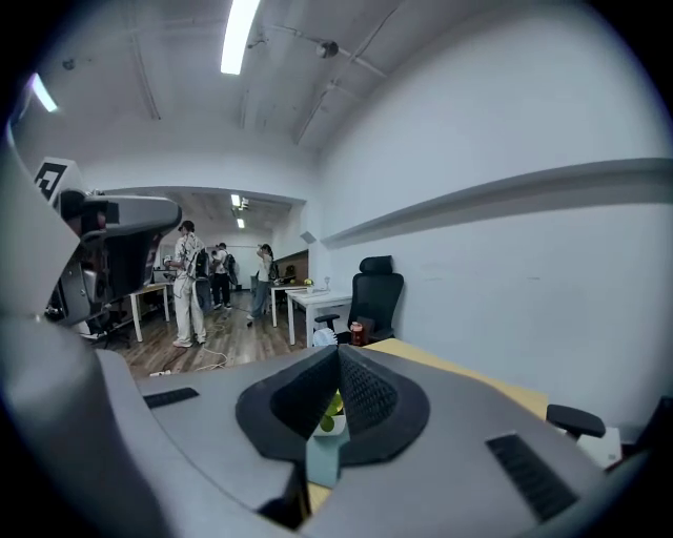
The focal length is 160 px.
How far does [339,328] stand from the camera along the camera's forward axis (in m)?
1.924

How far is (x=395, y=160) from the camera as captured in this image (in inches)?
43.64

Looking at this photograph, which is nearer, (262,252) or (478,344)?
(478,344)

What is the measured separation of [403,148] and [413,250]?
827 mm

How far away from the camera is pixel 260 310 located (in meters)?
3.193

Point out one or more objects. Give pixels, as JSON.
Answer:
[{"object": "flower", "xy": [330, 411]}]

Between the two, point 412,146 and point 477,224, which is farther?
point 412,146

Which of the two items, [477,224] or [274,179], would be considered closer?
[477,224]

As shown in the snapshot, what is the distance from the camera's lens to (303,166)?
2391 millimetres

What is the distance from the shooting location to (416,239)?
1.153 m

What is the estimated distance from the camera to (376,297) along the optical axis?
4.443ft

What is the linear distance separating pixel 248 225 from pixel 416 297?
6.251 meters

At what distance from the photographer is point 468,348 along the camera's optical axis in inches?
30.64

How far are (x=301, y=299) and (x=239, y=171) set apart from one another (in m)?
2.081

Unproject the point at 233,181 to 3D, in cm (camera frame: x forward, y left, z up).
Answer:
(186.8, 149.1, 125.0)

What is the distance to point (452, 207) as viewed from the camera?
0.890 m

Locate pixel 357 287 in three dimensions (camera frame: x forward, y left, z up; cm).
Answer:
(155.7, -18.7, -18.9)

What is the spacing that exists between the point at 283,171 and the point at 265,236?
13.392 feet
